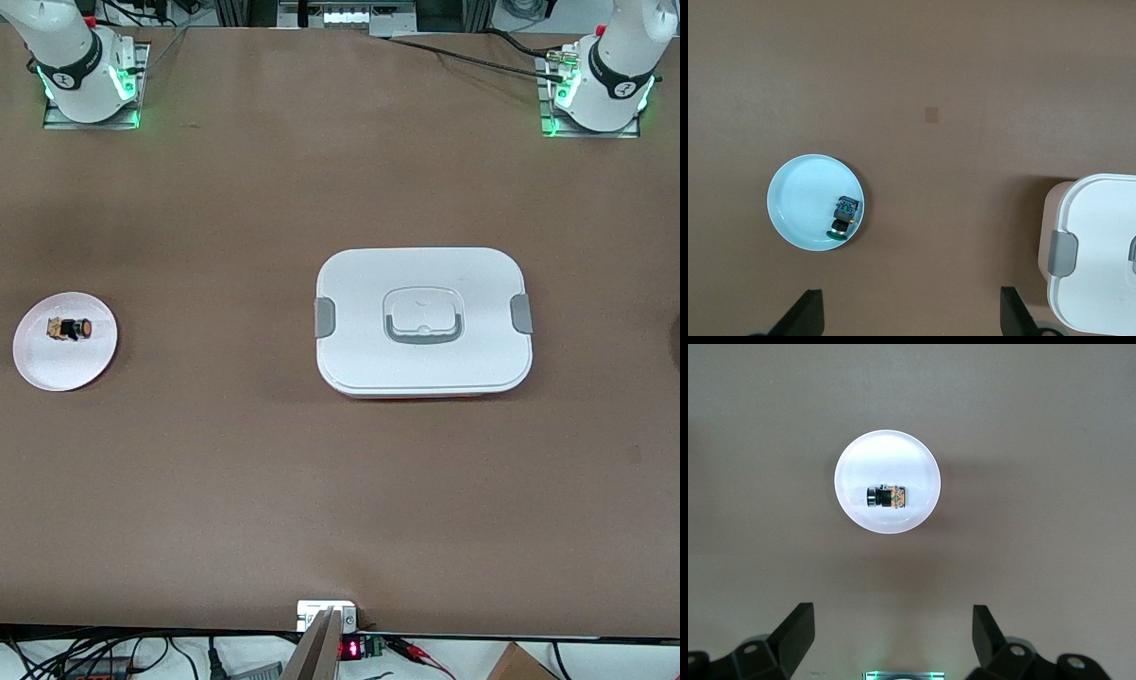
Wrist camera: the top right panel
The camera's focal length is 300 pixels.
| camera range to the grey clip near <1064, 254> (cm) | 42.9 |
| the grey clip near <1064, 254> L/R | right |
